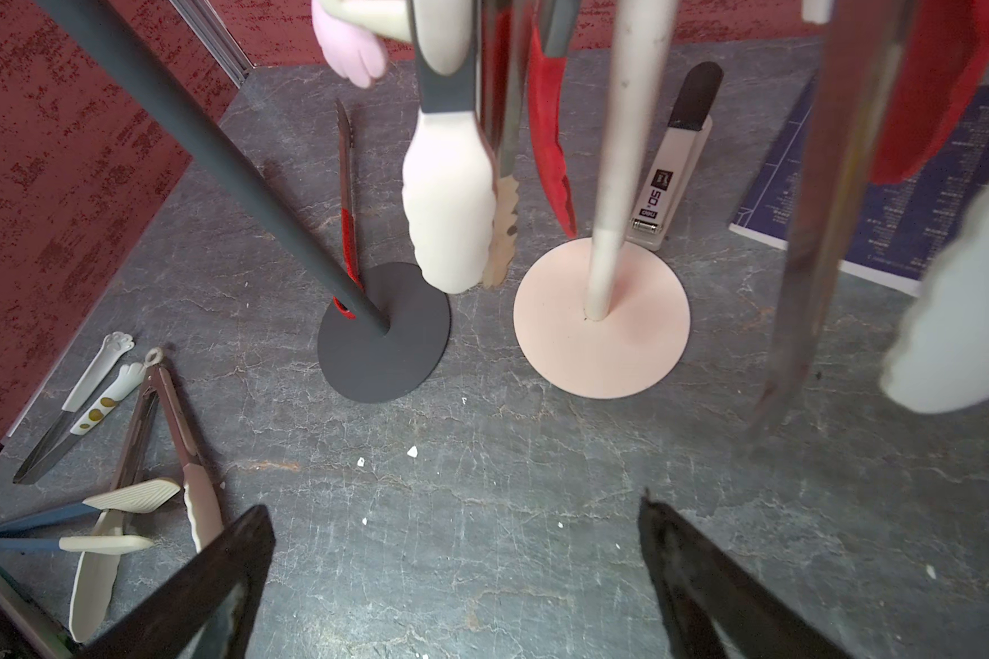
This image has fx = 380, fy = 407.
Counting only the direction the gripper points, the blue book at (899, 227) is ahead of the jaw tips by 21.7 centimetres.
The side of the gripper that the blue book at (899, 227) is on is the right.
